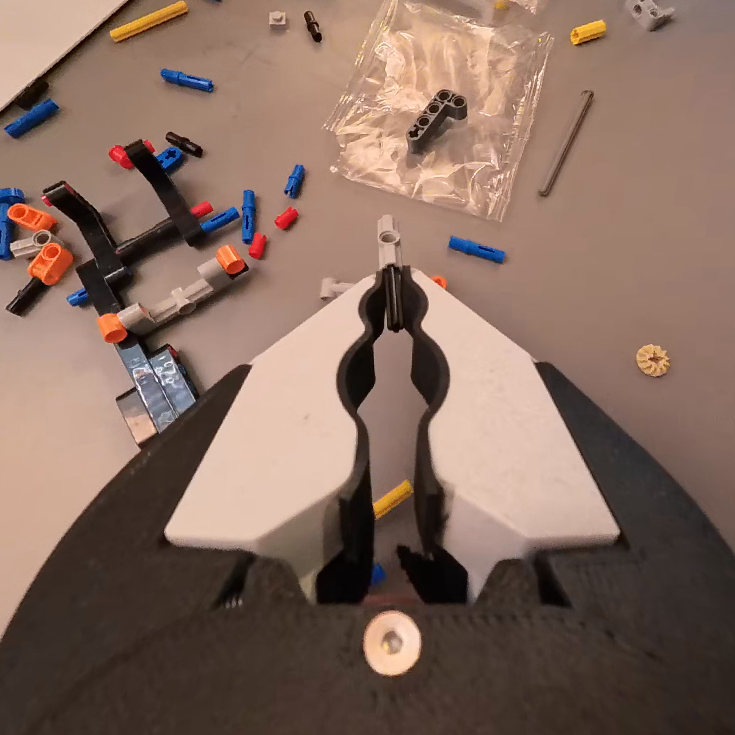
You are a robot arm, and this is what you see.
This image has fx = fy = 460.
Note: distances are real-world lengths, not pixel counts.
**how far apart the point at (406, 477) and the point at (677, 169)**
0.188 m

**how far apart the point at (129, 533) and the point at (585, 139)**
0.232 m

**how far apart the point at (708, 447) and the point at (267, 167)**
0.213 m

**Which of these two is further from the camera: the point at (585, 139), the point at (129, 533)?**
the point at (585, 139)

